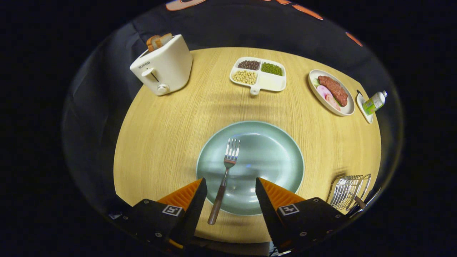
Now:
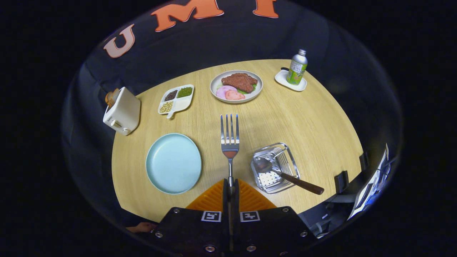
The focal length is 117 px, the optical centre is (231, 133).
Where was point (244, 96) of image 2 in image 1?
[339, 108]
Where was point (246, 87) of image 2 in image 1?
[342, 99]
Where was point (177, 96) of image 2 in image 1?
[261, 69]
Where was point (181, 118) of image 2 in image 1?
[269, 102]
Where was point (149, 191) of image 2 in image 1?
hidden
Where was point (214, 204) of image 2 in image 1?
on the gripper
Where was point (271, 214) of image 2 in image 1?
on the gripper
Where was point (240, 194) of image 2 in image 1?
on the gripper
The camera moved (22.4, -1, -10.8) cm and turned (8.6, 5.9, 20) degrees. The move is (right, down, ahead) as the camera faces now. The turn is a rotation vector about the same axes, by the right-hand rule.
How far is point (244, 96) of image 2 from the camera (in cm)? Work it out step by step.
Same point in image 1: (339, 108)
Lens distortion: too large to triangulate
Estimated depth: about 39.3 cm
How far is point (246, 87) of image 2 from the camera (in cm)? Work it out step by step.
Same point in image 1: (342, 99)
Lens distortion: too large to triangulate
Estimated depth: about 39.5 cm
